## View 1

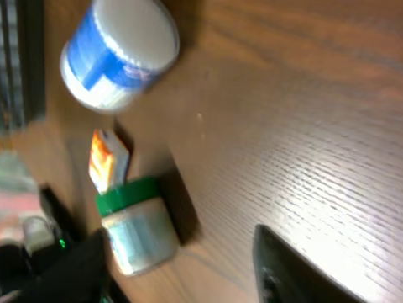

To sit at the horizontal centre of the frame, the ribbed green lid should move right.
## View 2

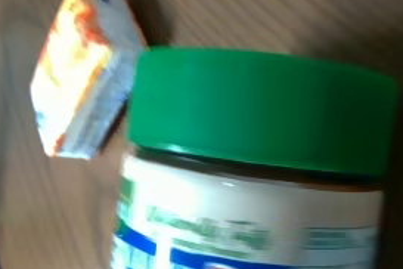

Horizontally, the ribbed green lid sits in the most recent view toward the right.
